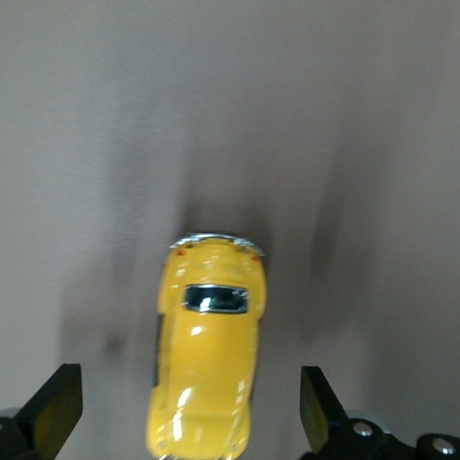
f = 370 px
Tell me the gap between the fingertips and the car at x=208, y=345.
1.2 inches

